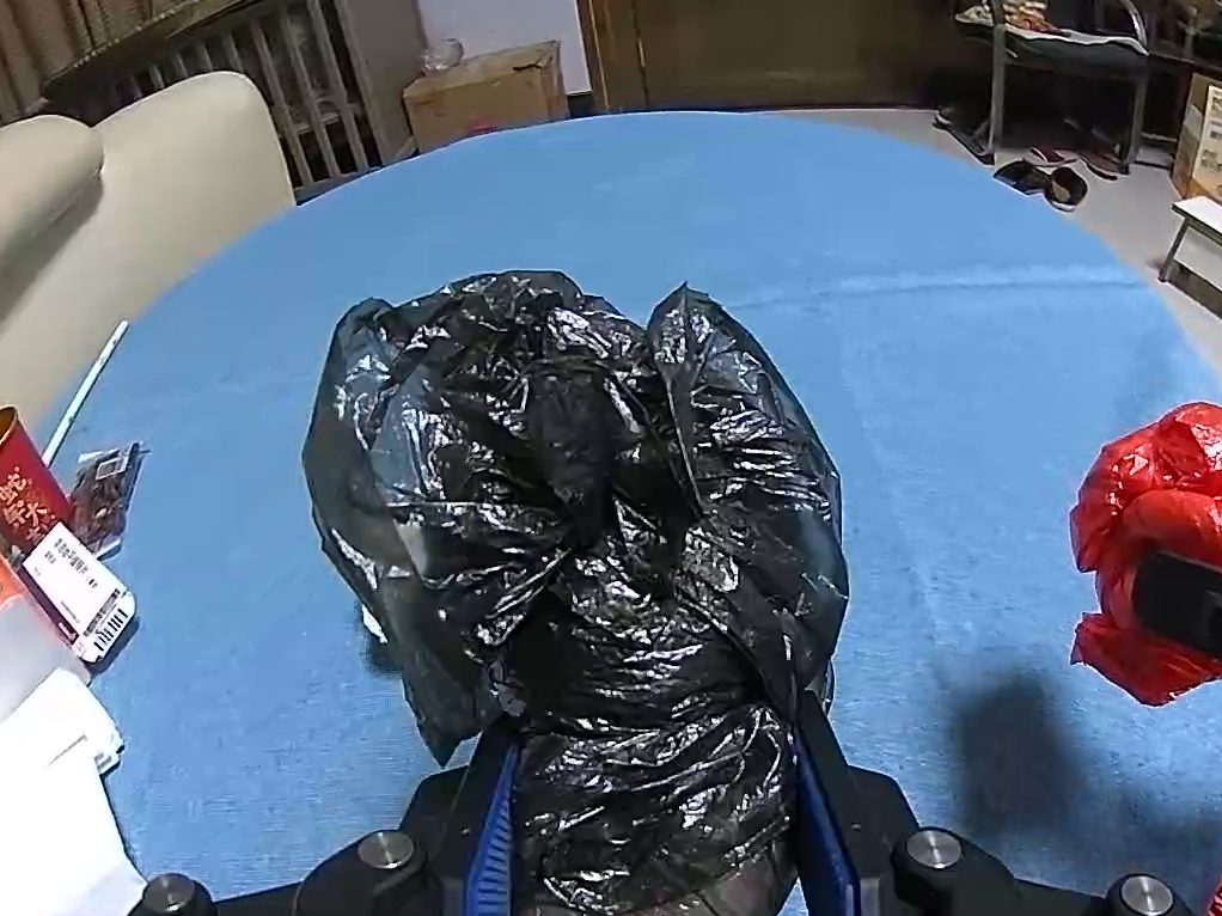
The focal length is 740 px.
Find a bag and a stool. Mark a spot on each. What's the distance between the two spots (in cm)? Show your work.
Bag: at (580, 520), depth ≈ 10.1 cm
Stool: at (1204, 219), depth ≈ 122.3 cm
Offset in the image plane ≈ 147.5 cm
Depth offset = 122.3 - 10.1 = 112.2 cm
Distance = √(offset in the image plane² + depth offset²) = √(147.5² + 112.2²) = 185.3 cm
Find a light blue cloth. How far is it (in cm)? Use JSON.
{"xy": [959, 342], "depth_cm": 36.3}
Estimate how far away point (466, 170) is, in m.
0.630
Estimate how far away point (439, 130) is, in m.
1.950
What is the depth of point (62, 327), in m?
0.504
